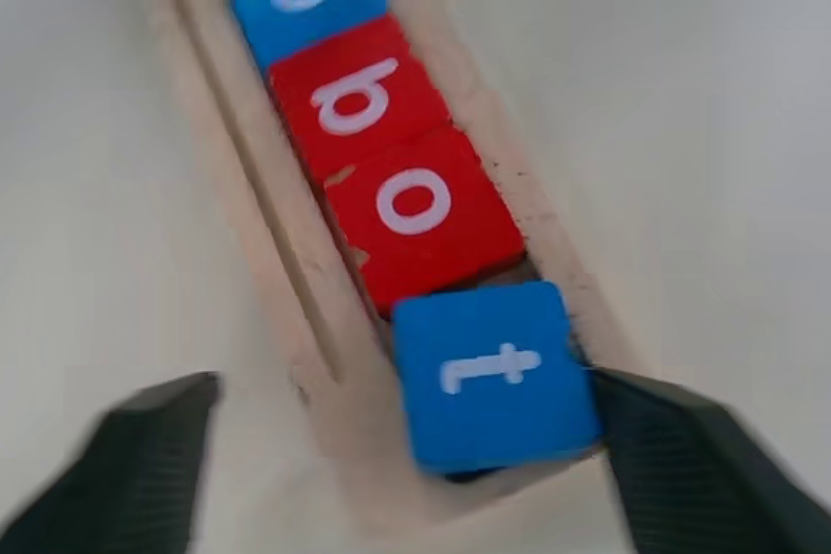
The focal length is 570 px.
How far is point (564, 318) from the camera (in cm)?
9.8
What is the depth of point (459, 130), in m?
0.113
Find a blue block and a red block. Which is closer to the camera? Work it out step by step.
Blue block: pixel (498, 396), depth ≈ 9.4 cm
Red block: pixel (354, 97), depth ≈ 11.7 cm
Depths: 9.4 < 11.7
Closer: blue block
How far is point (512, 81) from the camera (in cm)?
14.4
